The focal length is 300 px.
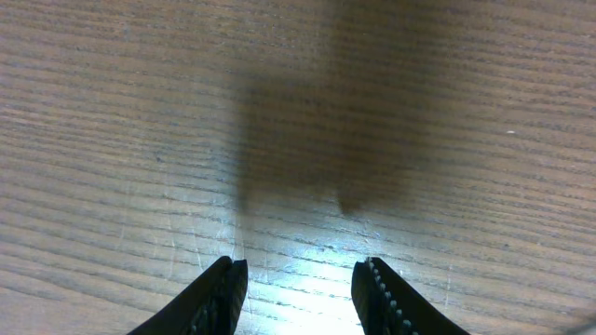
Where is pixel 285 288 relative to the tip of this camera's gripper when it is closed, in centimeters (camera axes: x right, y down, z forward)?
(-0.5, 1.6, 2.9)

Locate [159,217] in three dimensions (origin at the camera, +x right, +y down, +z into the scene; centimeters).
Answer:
(-5.7, 2.0, 12.2)

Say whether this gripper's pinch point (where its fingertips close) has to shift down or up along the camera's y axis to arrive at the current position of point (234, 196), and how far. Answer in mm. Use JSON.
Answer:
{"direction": "up", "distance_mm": 22}

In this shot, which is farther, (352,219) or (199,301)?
(352,219)

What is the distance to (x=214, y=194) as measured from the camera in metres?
0.12

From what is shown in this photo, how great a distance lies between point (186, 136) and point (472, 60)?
108mm

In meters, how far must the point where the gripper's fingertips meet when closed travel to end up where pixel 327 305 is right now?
0.04

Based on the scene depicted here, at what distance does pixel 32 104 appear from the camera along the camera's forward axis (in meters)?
0.12

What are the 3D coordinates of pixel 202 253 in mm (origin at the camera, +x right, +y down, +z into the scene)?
(-40, 35, 124)

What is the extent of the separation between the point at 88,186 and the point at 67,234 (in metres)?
0.02

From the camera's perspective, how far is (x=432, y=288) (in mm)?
122

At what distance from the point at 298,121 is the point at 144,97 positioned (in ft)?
0.19

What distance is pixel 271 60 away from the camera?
4.31 inches

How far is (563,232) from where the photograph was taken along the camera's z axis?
0.12 metres

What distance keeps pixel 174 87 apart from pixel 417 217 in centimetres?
10.5

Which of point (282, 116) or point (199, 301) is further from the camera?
point (282, 116)

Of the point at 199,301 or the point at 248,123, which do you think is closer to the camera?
the point at 199,301

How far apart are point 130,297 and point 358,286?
9.8cm

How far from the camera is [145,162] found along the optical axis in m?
0.12

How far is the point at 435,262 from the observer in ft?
0.39

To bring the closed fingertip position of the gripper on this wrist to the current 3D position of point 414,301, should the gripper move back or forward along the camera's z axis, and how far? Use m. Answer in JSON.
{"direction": "back", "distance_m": 0.029}

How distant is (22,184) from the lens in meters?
0.12

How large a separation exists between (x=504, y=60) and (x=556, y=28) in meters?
0.02

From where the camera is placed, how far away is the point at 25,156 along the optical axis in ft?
0.40

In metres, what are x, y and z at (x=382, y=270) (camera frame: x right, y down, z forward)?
(0.022, 0.028, 0.082)
